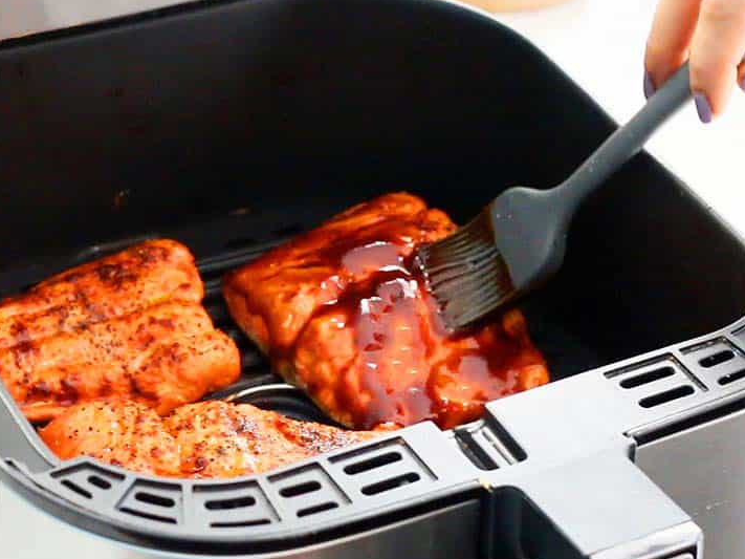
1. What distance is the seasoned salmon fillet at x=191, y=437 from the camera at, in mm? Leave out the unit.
742
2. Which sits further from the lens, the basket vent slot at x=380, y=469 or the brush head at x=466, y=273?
brush head
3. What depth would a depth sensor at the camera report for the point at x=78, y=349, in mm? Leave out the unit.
803
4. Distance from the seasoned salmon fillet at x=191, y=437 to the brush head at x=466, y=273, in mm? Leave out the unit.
124
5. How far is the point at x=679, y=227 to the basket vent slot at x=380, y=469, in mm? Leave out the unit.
180
